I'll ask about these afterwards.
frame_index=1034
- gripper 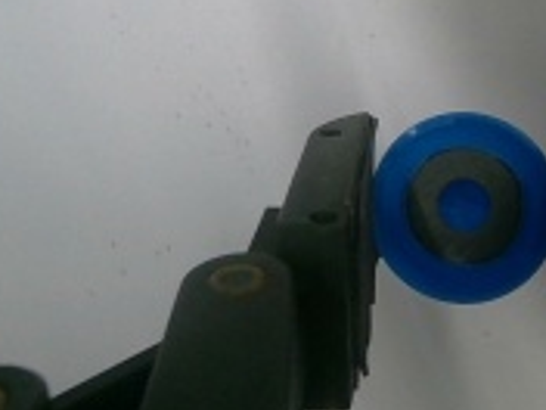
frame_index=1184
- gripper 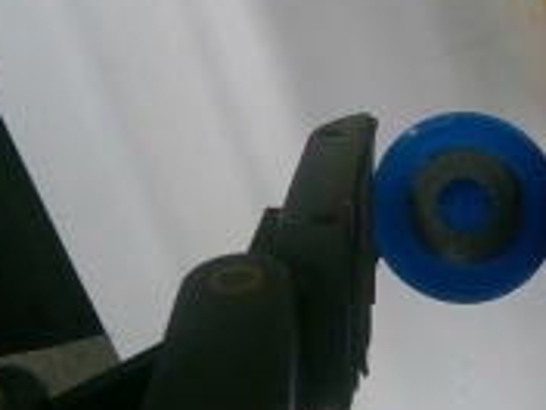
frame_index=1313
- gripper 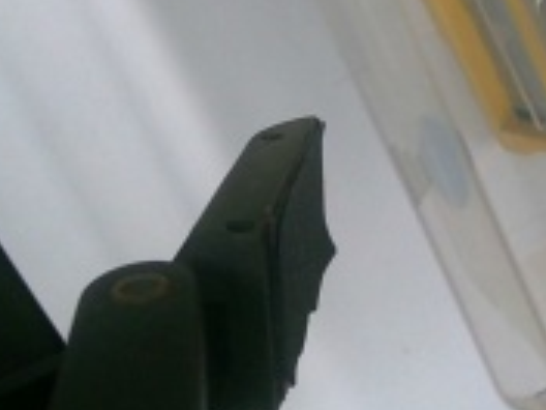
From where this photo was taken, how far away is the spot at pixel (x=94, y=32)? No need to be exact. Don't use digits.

Forty centimetres

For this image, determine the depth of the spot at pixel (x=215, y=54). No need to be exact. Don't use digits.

Forty centimetres

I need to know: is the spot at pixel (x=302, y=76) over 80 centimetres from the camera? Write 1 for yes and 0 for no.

0

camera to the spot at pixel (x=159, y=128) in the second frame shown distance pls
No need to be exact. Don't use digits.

Thirty-six centimetres

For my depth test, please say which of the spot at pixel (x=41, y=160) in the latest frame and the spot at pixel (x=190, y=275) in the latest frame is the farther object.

The spot at pixel (x=41, y=160) in the latest frame

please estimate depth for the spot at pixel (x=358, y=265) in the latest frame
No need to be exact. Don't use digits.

Forty-three centimetres

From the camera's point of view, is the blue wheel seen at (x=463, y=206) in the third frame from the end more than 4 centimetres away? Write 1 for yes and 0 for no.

1

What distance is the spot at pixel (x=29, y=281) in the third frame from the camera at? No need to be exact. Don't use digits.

Forty-three centimetres

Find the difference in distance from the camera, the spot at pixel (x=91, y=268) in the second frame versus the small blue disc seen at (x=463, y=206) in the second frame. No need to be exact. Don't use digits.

Twenty-seven centimetres

